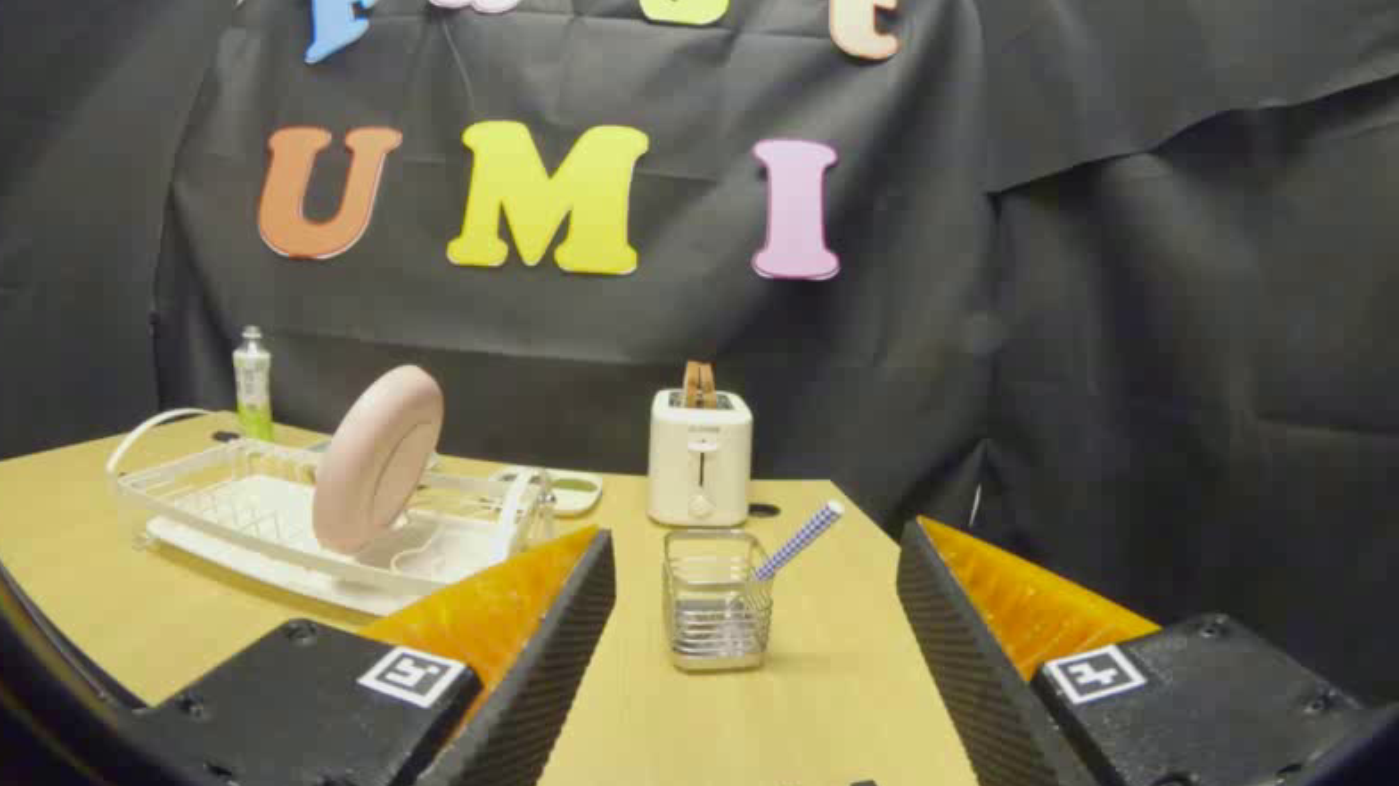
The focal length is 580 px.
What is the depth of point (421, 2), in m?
0.90
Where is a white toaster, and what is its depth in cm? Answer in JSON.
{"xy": [701, 435], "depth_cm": 64.4}
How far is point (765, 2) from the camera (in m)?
1.12
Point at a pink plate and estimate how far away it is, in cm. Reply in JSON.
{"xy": [384, 441], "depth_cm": 35.6}
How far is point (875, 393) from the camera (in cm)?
109.7
